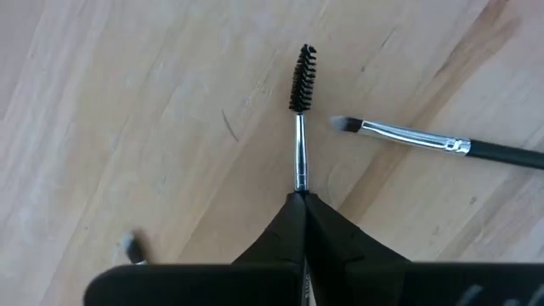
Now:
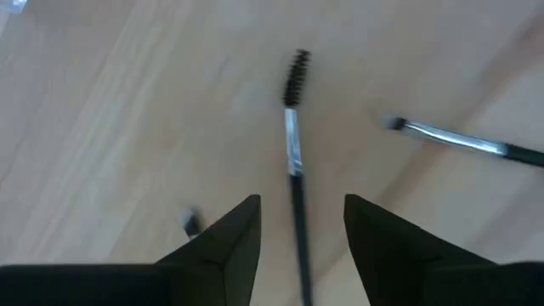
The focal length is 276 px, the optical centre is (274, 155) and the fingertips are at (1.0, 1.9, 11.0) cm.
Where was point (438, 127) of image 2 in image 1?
[396, 126]
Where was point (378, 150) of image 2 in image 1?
[334, 154]
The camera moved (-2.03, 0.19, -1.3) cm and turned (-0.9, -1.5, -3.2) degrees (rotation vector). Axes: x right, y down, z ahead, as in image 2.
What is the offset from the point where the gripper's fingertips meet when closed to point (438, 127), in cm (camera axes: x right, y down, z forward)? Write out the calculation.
Same point in image 1: (396, 126)
Lens distortion: small
Corrected for the turn = (396, 126) rotated by (0.9, 1.5, 3.2) degrees = (407, 128)
Disparity in x = 407 − 438 = -31 px
Pixels from centre = 407 − 274 = 133 px
Depth = (focal length × move right − pixels from centre × move ahead) / disparity = (276 × (-2.03) − 133 × (-1.3)) / (-31) = (-560.28 − (-172.9)) / (-31) = -387.38 / (-31) = 12.5 cm
Right of the camera = (x − centre x) × depth / focal length = (438 − 274) × 12.5 / 276 = 7.4 cm
Down from the camera = (y − centre y) × depth / focal length = (127 − 155) × 12.5 / 276 = -1.3 cm
From the fingertips = (right, down, depth) − fingertips = (7.4, -1.3, 12.5) − (1.0, 1.9, 11.0) = (6.4, -3.2, 1.5) cm
If I closed now, would that point be between the fingertips? no
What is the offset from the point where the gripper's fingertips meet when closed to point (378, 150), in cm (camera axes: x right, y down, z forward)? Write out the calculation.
Same point in image 1: (334, 154)
Lens distortion: small
Corrected for the turn = (334, 154) rotated by (0.9, 1.5, 3.2) degrees = (342, 153)
Disparity in x = 342 − 378 = -36 px
Pixels from centre = 342 − 274 = 68 px
Depth = (focal length × move right − pixels from centre × move ahead) / disparity = (276 × (-2.03) − 68 × (-1.3)) / (-36) = (-560.28 − (-88.4)) / (-36) = -471.88 / (-36) = 13.1 cm
Right of the camera = (x − centre x) × depth / focal length = (378 − 274) × 13.1 / 276 = 4.9 cm
Down from the camera = (y − centre y) × depth / focal length = (150 − 155) × 13.1 / 276 = -0.2 cm
From the fingertips = (right, down, depth) − fingertips = (4.9, -0.2, 13.1) − (1.0, 1.9, 11.0) = (3.9, -2.1, 2.1) cm
If I closed now, would that point be between the fingertips? no
